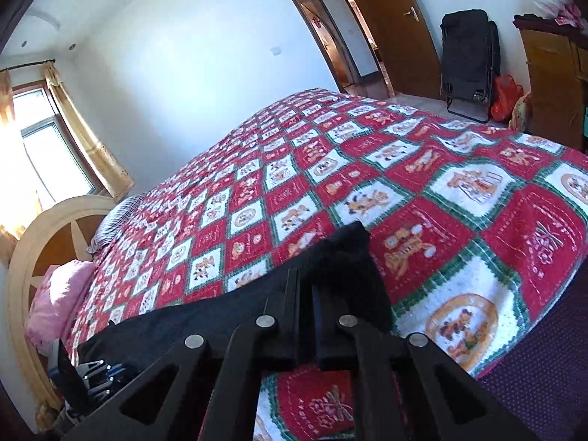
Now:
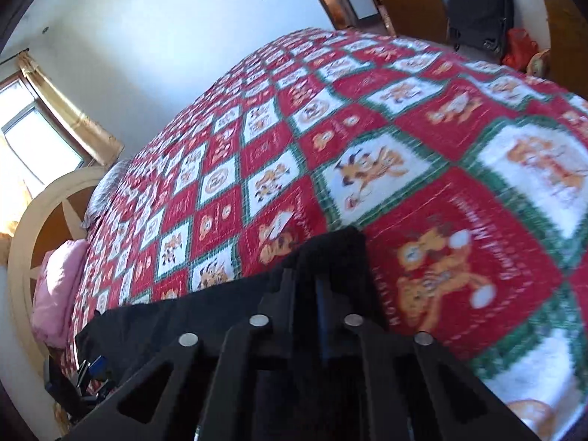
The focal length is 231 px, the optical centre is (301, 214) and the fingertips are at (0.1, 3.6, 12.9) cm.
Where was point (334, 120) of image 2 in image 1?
[341, 174]
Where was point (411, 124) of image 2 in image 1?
[395, 174]
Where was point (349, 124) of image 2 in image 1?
[353, 176]
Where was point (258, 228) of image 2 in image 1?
[287, 246]
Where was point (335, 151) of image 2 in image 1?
[343, 194]
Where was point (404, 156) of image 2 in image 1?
[388, 194]
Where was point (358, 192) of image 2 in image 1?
[359, 216]
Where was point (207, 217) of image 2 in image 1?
[239, 243]
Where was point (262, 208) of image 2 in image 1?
[290, 234]
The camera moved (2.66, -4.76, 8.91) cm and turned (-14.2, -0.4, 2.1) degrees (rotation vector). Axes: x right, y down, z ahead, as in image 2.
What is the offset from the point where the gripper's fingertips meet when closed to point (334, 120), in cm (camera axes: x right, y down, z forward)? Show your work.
In image 1: (341, 174)
Lens distortion: too large to triangulate
Depth ≈ 26.8 cm
Right of the camera ≈ 4.0 cm
Down from the camera ≈ -11.7 cm
Offset = (right, down, depth) - fingertips = (4.0, -11.7, 26.8) - (0.1, 3.6, 12.9) = (3.9, -15.3, 13.9) cm
Between the fingers? no
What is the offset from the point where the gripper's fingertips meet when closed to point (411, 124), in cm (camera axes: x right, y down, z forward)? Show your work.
In image 1: (395, 174)
Lens distortion: too large to triangulate
Depth ≈ 17.5 cm
Right of the camera ≈ 9.6 cm
Down from the camera ≈ -8.0 cm
Offset = (right, down, depth) - fingertips = (9.6, -8.0, 17.5) - (0.1, 3.6, 12.9) = (9.5, -11.6, 4.6) cm
Between the fingers? no
